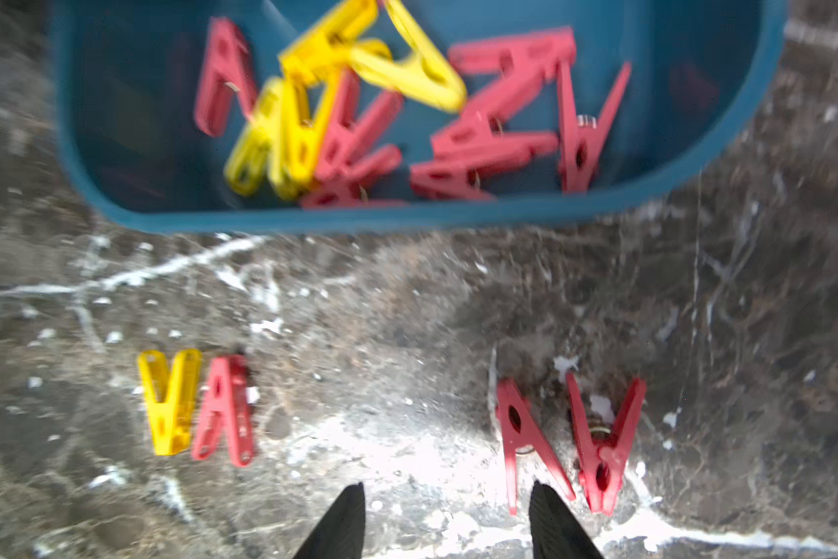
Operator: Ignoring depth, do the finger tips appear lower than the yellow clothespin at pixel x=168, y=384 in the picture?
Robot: Yes
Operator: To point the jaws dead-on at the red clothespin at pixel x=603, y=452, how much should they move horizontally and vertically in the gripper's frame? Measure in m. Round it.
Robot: Right 0.07 m, down 0.03 m
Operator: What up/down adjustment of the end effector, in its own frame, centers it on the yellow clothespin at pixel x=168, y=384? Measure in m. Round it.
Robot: Down 0.04 m
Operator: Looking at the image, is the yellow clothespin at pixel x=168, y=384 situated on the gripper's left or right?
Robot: Left
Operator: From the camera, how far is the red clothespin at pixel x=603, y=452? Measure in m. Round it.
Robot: 0.14 m
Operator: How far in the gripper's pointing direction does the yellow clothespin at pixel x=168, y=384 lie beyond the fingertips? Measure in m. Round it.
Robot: 0.09 m
